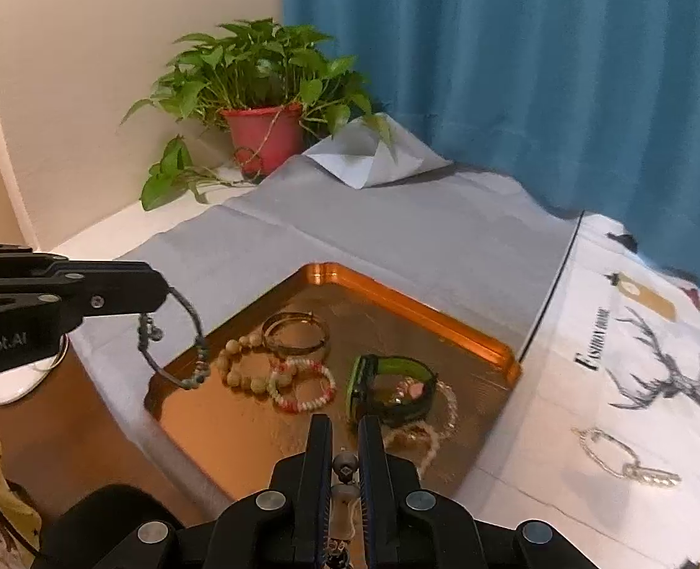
<question>Camera-wise, the point at (539, 168) or the point at (508, 514), which is closer?</question>
<answer>I'd say the point at (508, 514).</answer>
<question>Camera-wise, the point at (549, 145) or the point at (581, 462), which is closer?</question>
<answer>I'd say the point at (581, 462).</answer>
<question>Camera-wise, the point at (142, 62) or the point at (292, 411), which is closer?</question>
<answer>I'd say the point at (292, 411).</answer>
<question>Camera-to-point at (206, 478) range? Give it in inches.</question>
<answer>That's 9.0 inches.</answer>
<question>How far is the point at (142, 62) located from the point at (508, 514)? Give it in inches.</question>
<answer>Around 30.8 inches, point to point.</answer>
<question>Judging from the image, how far is the point at (549, 145) from the point at (581, 462)? Give it in inches.</question>
<answer>They're about 20.1 inches apart.</answer>
